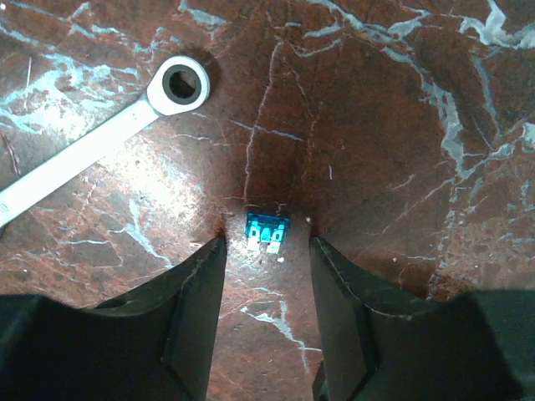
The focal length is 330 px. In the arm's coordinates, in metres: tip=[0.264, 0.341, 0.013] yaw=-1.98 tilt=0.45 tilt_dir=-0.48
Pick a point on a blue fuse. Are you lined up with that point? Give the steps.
Blue fuse: at (268, 229)
Spot straight below the gripper: (257, 242)
Gap right in the picture ≈ 0.005 m
Gap up in the picture ≈ 0.009 m
Picture right, in the arm's axes = (cos(yaw), sin(yaw)) = (cos(-1.98), sin(-1.98)) = (-0.398, -0.917)
Picture up, in the arm's axes = (-sin(yaw), cos(yaw)) = (0.917, -0.398)
Move = gap right · picture right + gap up · picture up = 0.005 · (-0.398, -0.917) + 0.009 · (0.917, -0.398) = (0.006, -0.008) m
Target = tip + move = (0.264, 0.341) + (0.006, -0.008) = (0.270, 0.333) m
Length of the move = √(0.006² + (-0.008)²) = 0.010 m
Lined up (within 0.02 m)? 0.010 < 0.02, so yes
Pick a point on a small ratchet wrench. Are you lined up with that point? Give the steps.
Small ratchet wrench: at (170, 96)
Spot straight below the gripper: (257, 242)
Gap right in the picture ≈ -0.028 m
Gap up in the picture ≈ 0.065 m
Picture right, in the arm's axes = (cos(yaw), sin(yaw)) = (cos(-1.98), sin(-1.98)) = (-0.398, -0.917)
Picture up, in the arm's axes = (-sin(yaw), cos(yaw)) = (0.917, -0.398)
Move = gap right · picture right + gap up · picture up = -0.028 · (-0.398, -0.917) + 0.065 · (0.917, -0.398) = (0.071, 0.000) m
Target = tip + move = (0.264, 0.341) + (0.071, 0.000) = (0.335, 0.341) m
Length of the move = √(0.071² + 0.000²) = 0.071 m
Lined up (within 0.02 m)? 0.071 ≥ 0.02, so no
